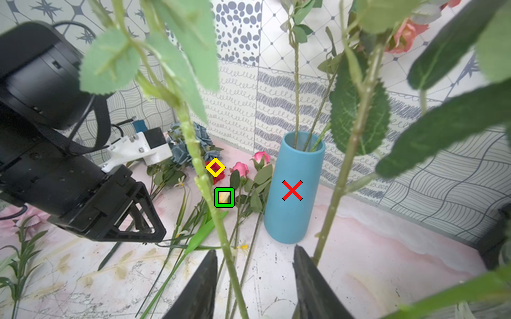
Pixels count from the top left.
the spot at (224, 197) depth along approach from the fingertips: 27.7 cm
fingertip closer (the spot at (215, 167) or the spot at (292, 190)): the spot at (292, 190)
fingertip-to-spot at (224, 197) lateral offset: 7.1 cm to the left
